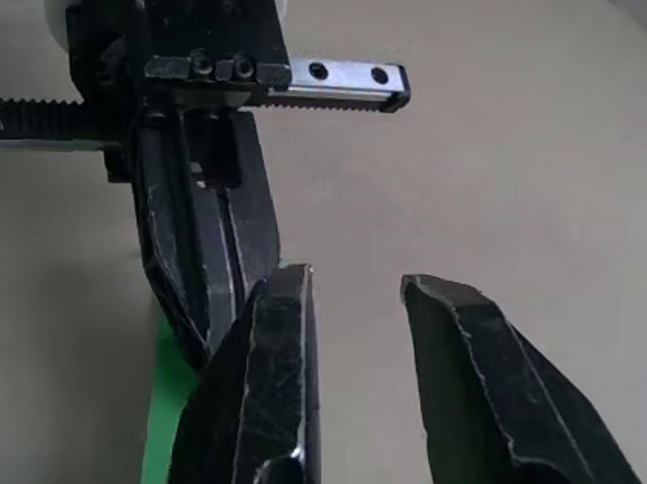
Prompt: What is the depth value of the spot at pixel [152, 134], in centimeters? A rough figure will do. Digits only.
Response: 14

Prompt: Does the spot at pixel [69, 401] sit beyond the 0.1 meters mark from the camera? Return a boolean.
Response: true

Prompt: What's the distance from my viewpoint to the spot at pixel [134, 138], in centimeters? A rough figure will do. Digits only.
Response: 14

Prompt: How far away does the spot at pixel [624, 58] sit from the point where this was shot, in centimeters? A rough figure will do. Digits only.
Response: 32

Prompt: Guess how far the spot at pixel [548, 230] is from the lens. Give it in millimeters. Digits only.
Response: 219

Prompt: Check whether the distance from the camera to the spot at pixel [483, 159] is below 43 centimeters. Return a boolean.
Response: true

